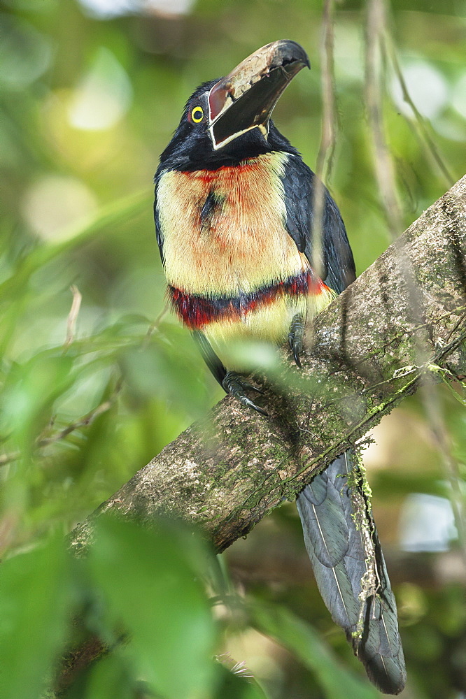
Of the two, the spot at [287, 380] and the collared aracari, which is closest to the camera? spot at [287, 380]
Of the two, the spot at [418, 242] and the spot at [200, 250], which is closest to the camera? spot at [418, 242]
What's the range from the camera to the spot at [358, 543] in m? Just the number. 0.489
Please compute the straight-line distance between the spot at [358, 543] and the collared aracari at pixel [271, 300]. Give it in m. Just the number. 0.143
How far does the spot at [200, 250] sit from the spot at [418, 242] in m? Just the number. 0.155
